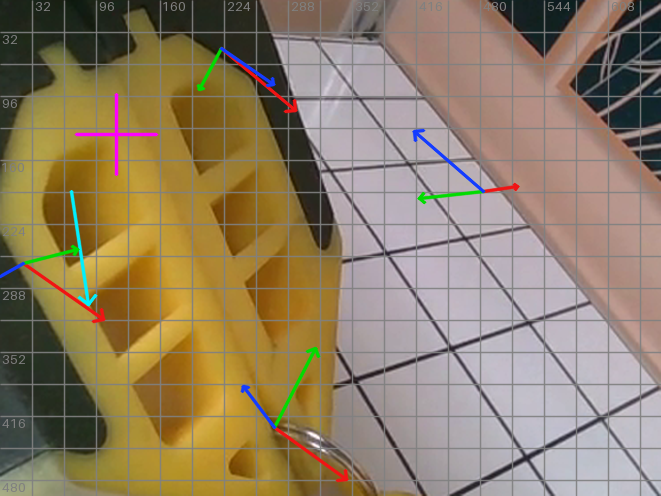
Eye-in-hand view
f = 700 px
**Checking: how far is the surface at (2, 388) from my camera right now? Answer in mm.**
About 65 millimetres

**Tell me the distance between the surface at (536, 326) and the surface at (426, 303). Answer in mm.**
About 111 millimetres

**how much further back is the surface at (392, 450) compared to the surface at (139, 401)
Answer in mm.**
About 383 millimetres

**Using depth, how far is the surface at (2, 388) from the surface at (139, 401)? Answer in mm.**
About 14 millimetres

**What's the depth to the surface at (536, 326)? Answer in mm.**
About 607 millimetres

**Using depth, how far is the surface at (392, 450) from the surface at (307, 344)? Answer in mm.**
About 381 millimetres

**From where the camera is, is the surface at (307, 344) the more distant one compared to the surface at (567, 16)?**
Nope

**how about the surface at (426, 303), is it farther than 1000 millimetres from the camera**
Nope

